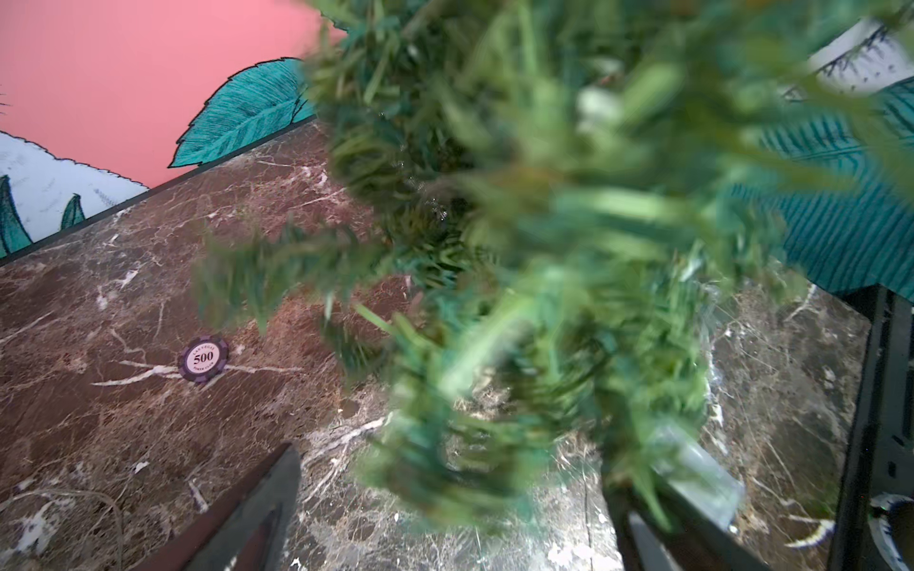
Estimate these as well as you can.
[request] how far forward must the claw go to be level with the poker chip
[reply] Around 168 mm
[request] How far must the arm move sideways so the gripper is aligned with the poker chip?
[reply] Left by 222 mm
